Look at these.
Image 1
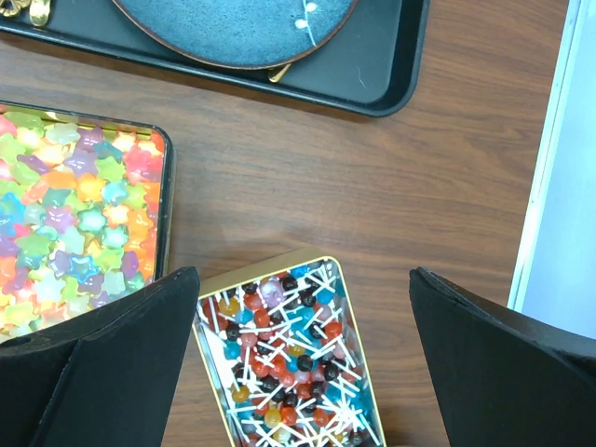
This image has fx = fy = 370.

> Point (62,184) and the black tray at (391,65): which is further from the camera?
black tray at (391,65)
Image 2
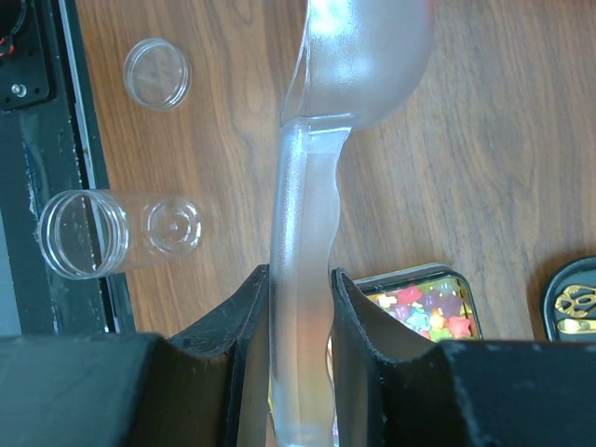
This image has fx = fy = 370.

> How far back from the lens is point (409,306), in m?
0.302
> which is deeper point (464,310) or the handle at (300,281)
point (464,310)
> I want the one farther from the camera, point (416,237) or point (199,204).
point (199,204)
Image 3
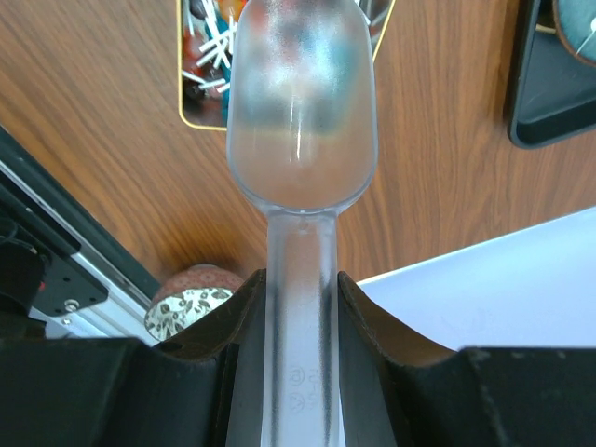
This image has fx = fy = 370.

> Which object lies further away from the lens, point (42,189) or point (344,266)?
point (344,266)
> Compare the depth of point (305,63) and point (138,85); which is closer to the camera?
point (305,63)
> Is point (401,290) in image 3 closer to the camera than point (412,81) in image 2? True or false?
false
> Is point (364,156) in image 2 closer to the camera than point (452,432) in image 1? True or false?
false
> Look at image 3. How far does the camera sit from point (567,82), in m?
0.328
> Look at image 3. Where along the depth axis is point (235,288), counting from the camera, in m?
0.356
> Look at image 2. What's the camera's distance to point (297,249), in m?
0.121
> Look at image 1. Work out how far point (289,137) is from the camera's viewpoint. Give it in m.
0.310
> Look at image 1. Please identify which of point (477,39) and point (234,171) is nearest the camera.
point (234,171)
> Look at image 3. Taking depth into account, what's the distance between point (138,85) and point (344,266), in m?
0.304
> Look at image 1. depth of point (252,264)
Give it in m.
0.307
